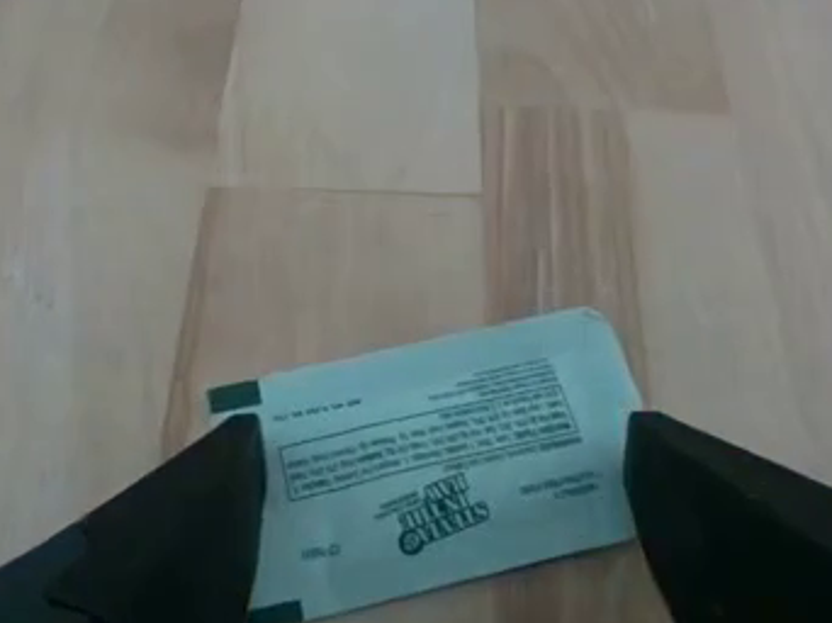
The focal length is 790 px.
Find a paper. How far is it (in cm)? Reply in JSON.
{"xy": [443, 441], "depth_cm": 9.6}
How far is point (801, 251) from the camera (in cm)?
10.9
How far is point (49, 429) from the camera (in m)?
0.097
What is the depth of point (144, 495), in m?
0.080
